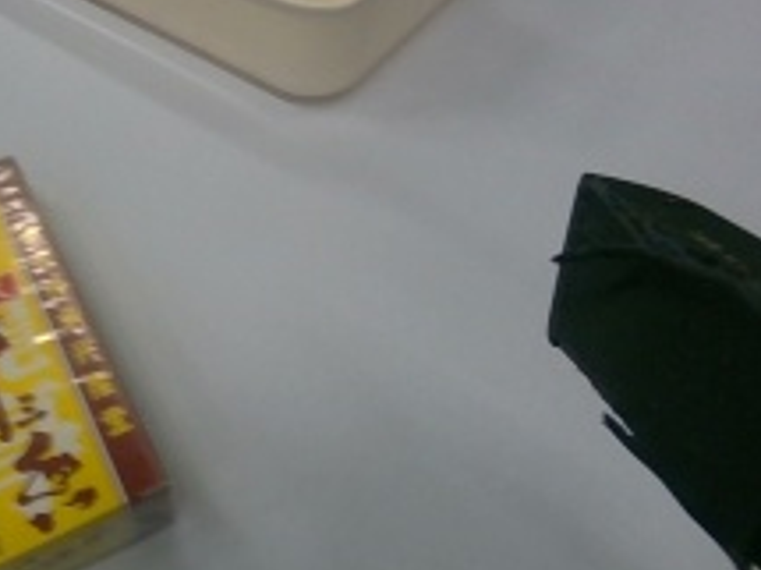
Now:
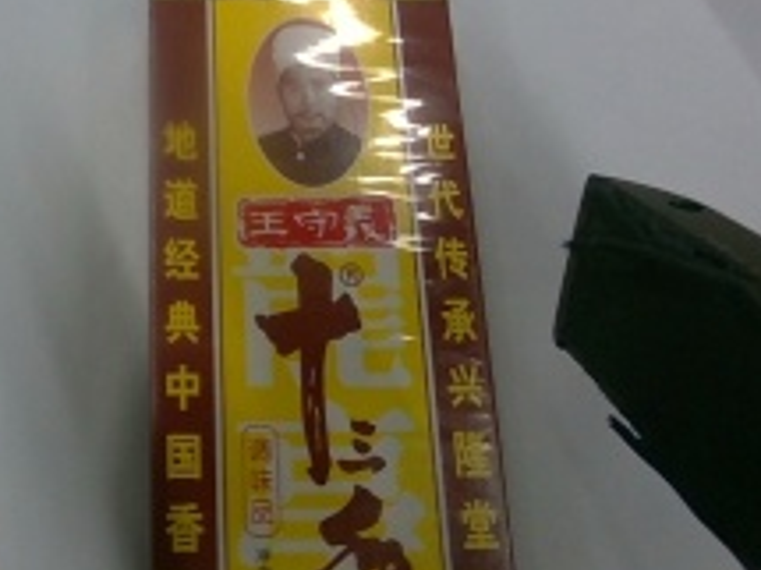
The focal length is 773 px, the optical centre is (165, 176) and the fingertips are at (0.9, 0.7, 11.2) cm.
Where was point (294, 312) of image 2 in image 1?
out of view
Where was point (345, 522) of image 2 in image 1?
[30, 456]
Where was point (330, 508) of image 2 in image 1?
[18, 452]
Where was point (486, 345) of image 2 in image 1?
[92, 325]
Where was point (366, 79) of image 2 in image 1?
out of view
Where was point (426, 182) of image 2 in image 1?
[32, 256]
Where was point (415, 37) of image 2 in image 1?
[6, 188]
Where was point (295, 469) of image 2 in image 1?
out of view
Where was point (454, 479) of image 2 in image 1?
[93, 402]
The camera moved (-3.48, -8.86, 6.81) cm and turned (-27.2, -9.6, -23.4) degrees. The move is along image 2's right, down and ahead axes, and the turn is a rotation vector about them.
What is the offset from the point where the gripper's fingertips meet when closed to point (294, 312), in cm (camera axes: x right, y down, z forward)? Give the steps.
Match in image 1: out of view, so can't triangulate
Depth by eye: about 13.2 cm
Right of the camera = (x - centre x) * depth / focal length = (294 - 165) * 13.2 / 773 = 2.2 cm
Down from the camera = (y - centre y) * depth / focal length = (312 - 176) * 13.2 / 773 = 2.3 cm
From the fingertips = (right, down, depth) - fingertips = (2.2, 2.3, 13.2) - (0.9, 0.7, 11.2) = (1.3, 1.6, 2.0) cm
Between the fingers? no
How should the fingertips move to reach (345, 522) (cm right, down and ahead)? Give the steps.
Match in image 1: (30, 456)
Lens distortion: small
With the camera's turn undone = (30, 456) rotated by (27.2, 9.6, 23.4) degrees = (141, 39)
Shift in y = 39 - 522 = -483 px
Pixels from centre = 39 - 176 = -137 px
Depth = (focal length * move down - pixels from centre * move ahead) / shift = (773 * (-8.86) - (-137) * 6.81) / (-483) = (-6848.78 - (-932.97)) / (-483) = -5915.81 / (-483) = 12.2 cm
Right of the camera = (x - centre x) * depth / focal length = (345 - 165) * 12.2 / 773 = 2.8 cm
Down from the camera = (y - centre y) * depth / focal length = (522 - 176) * 12.2 / 773 = 5.5 cm
From the fingertips = (right, down, depth) - fingertips = (2.8, 5.5, 12.2) - (0.9, 0.7, 11.2) = (1.9, 4.8, 1.0) cm
Between the fingers? no
